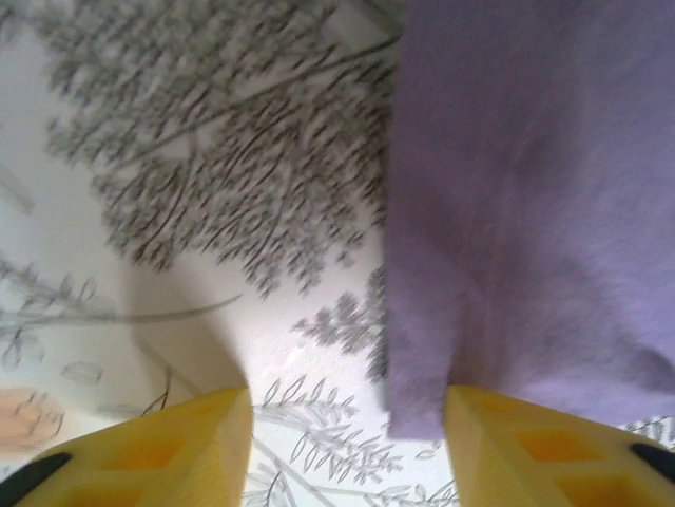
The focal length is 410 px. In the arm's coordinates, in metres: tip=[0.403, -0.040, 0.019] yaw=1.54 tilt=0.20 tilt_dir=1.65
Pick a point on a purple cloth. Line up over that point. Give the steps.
Purple cloth: pixel (531, 250)
Where the gripper would land: (345, 393)
Offset right in the image: about 0.041 m
Offset up in the image: about 0.033 m
Image right, in the arm's axes = (cos(yaw), sin(yaw)) = (cos(1.54), sin(1.54)) = (0.031, 1.000)
Image up, in the arm's axes = (-sin(yaw), cos(yaw)) = (-1.000, 0.031)
Move = offset right * image right + offset up * image up = 0.041 * (0.031, 1.000) + 0.033 * (-1.000, 0.031) = (-0.032, 0.042) m
New position = tip + move = (0.403, -0.040) + (-0.032, 0.042) = (0.371, 0.002) m
Distance to move = sqrt((-0.032)^2 + 0.042^2) = 0.053 m
Lined up before moving (within 0.02 m)? 0.053 >= 0.02, so no
